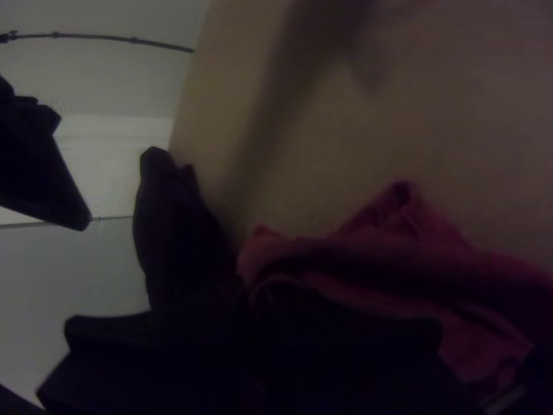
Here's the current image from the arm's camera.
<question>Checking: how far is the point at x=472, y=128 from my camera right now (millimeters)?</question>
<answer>The distance between the lens and the point at x=472, y=128 is 107 millimeters.</answer>
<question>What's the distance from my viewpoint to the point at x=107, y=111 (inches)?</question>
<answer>The point at x=107, y=111 has a depth from the camera of 35.3 inches.</answer>
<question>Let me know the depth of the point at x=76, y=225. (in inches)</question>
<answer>Relative to the camera, the point at x=76, y=225 sits at a depth of 4.1 inches.</answer>
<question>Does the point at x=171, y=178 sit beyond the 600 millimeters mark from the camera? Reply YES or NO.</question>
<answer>NO.</answer>
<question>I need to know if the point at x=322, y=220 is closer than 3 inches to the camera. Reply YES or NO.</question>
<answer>NO.</answer>
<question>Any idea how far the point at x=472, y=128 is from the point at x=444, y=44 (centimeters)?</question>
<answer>The estimated distance from the point at x=444, y=44 to the point at x=472, y=128 is 5.2 centimeters.</answer>
